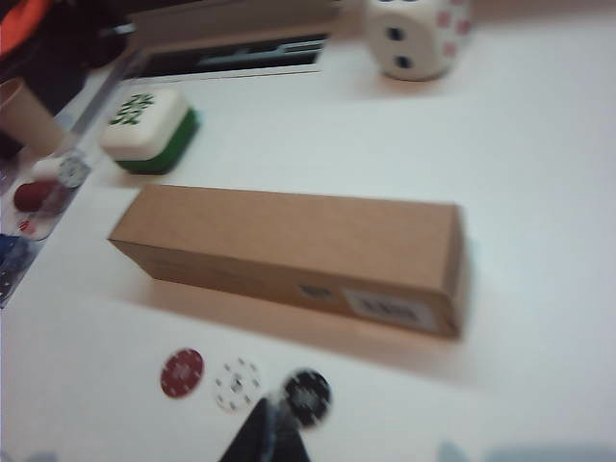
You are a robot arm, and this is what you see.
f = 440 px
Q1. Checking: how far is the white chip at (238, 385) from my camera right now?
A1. 13.3 in

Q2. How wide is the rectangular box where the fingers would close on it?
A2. 3.5 in

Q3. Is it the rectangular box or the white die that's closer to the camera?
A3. The rectangular box

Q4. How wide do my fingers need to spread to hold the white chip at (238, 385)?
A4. 1.5 in

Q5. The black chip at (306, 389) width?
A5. 1.3 in

